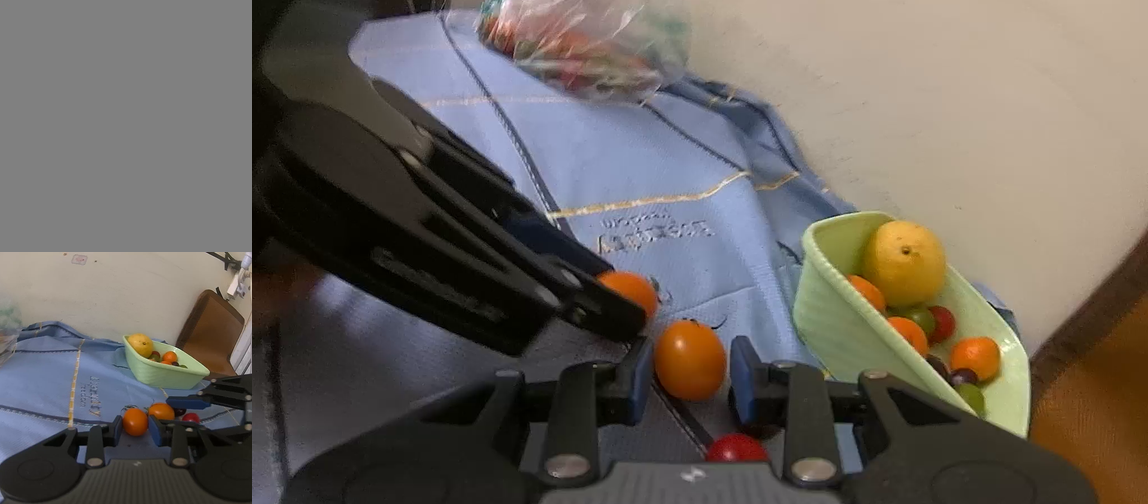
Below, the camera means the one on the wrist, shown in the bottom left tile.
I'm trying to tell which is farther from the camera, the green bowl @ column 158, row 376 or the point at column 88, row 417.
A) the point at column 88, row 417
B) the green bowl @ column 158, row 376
B
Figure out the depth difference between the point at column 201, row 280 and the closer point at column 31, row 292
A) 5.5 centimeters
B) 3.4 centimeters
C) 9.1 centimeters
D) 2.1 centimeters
C
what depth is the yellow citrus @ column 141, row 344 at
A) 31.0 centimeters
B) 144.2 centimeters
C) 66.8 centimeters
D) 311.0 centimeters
A
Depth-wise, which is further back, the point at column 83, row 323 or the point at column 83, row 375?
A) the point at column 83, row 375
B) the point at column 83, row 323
B
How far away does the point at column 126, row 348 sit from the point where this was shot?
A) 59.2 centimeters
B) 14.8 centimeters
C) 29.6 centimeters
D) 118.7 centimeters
C
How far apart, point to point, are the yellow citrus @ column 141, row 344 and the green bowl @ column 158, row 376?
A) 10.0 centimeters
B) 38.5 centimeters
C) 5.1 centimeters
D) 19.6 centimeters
A
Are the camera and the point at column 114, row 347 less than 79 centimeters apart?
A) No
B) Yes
B
